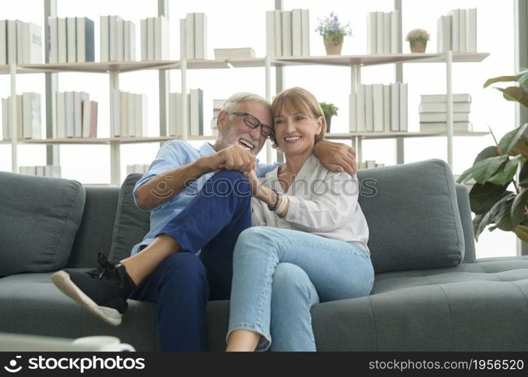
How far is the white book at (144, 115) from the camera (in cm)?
403.1
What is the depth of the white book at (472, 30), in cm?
381.8
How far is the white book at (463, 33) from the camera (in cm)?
382.8
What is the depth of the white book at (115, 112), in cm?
401.2
